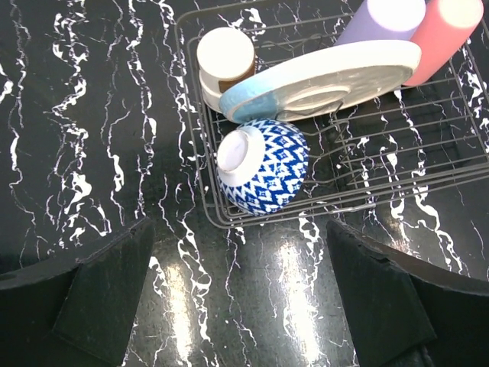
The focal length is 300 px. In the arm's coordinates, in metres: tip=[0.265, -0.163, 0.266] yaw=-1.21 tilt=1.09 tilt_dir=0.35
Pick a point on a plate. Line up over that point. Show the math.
Plate: pixel (338, 79)
Where the gripper would land: (238, 242)
Gap right in the image ≈ 0.089 m
Gap up in the image ≈ 0.142 m
Image right, in the arm's axes = (cos(yaw), sin(yaw)) = (cos(-1.21), sin(-1.21)) = (0.353, -0.936)
Image up, in the arm's axes = (-sin(yaw), cos(yaw)) = (0.936, 0.353)
Move = gap right × image right + gap up × image up = 0.089 × (0.353, -0.936) + 0.142 × (0.936, 0.353) = (0.164, -0.033) m
New position = tip + move = (0.265, -0.163) + (0.164, -0.033) = (0.429, -0.196) m
Distance to move = √(0.164² + (-0.033)²) = 0.167 m
Lined up before the move (within 0.02 m)? 0.167 ≥ 0.02, so no
